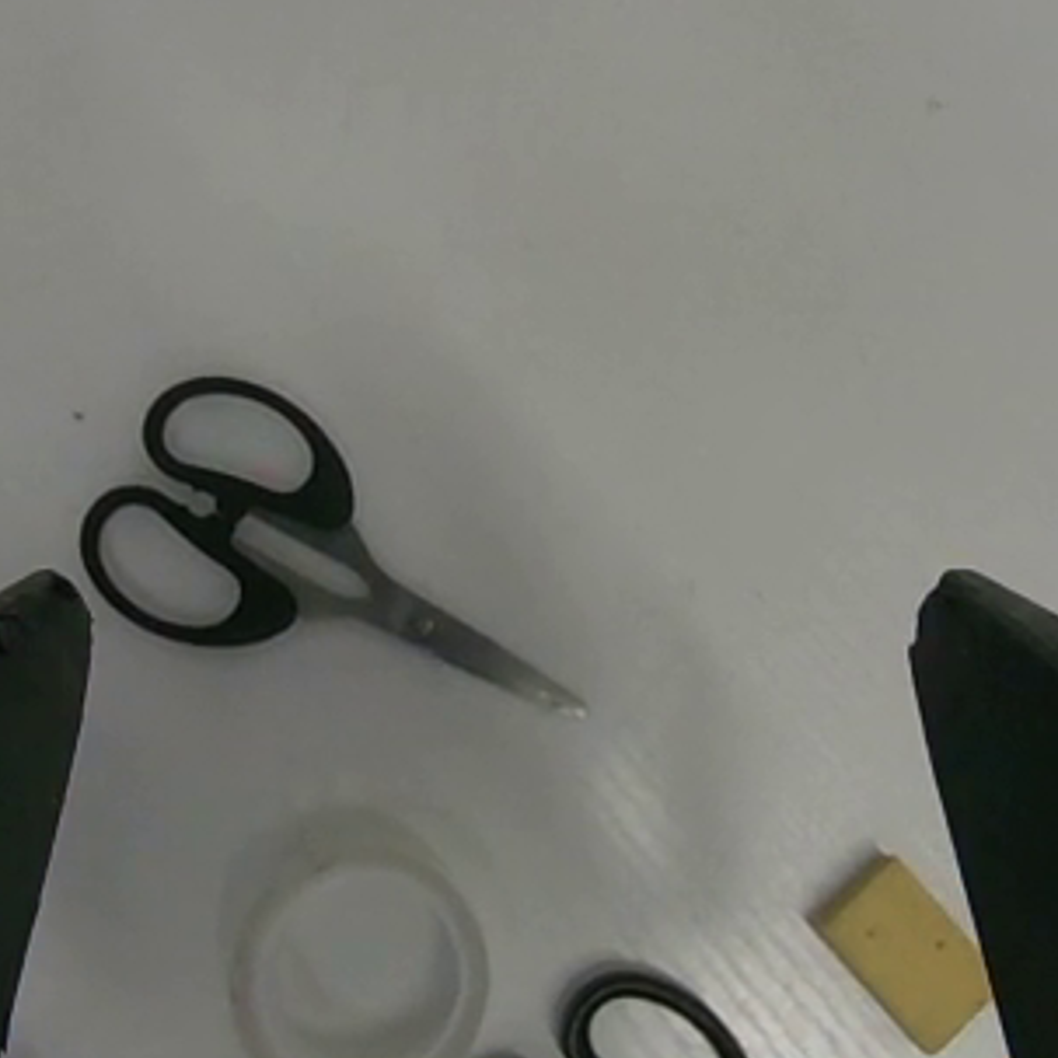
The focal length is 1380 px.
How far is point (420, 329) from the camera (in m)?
0.318
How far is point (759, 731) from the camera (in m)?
0.295
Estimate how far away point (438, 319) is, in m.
0.319
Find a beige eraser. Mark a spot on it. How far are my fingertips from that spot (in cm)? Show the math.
Where the fingertips would meet: at (498, 610), depth: about 14.9 cm
Beige eraser: at (892, 934), depth: about 27.4 cm
Forward = object depth - fingertip depth = 27.4 - 14.9 = 12.5 cm
Right of the fingertips: about 7.7 cm
Down from the fingertips: about 8.5 cm
Straight-line distance = sqrt(forward^2 + right^2 + down^2) = sqrt(12.5^2 + 7.7^2 + 8.5^2) = 17.0 cm
